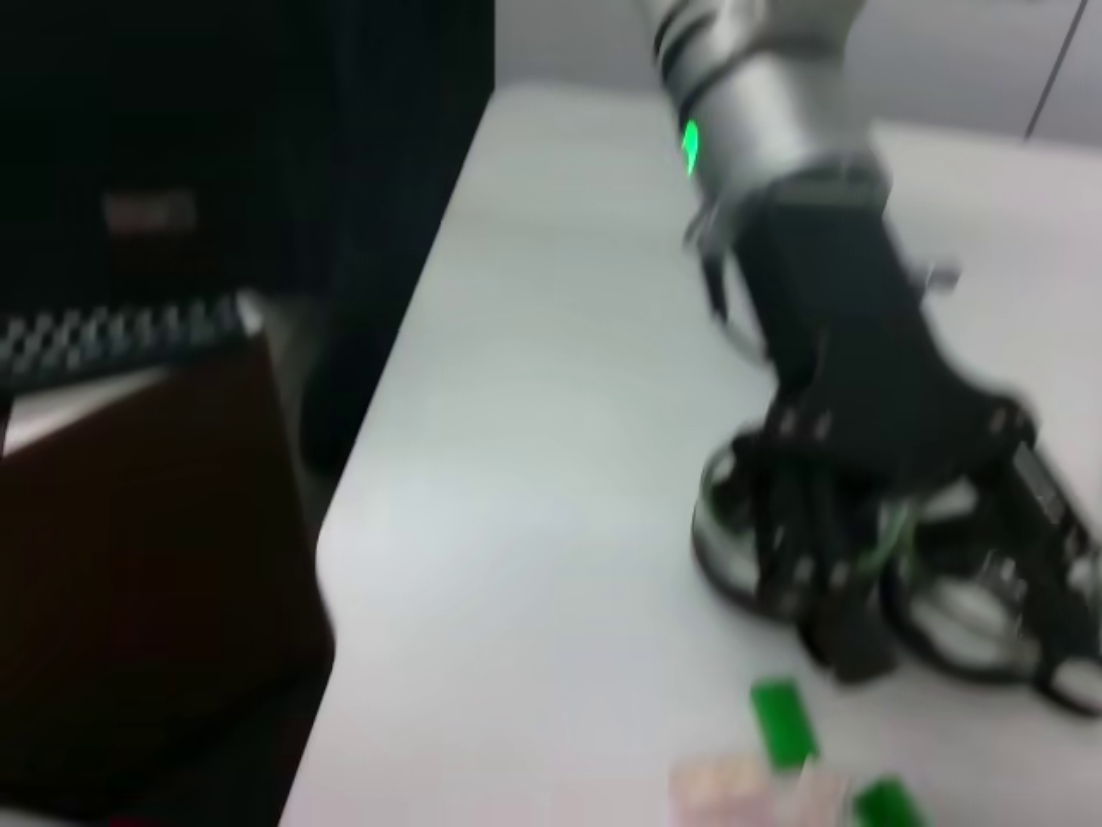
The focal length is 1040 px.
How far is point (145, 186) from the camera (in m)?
0.60
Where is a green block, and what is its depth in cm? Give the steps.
Location: (779, 705)
Endpoints: (761, 732), (807, 716)
Apparent size = √((807 - 761)² + (732 - 716)²) = 49 px
Real size ≈ 1.7 cm
Distance = focal length · real size / apparent size = 1040 · 1.7 / 49 = 36.1 cm
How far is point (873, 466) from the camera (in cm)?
27.7
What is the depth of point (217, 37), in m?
0.54
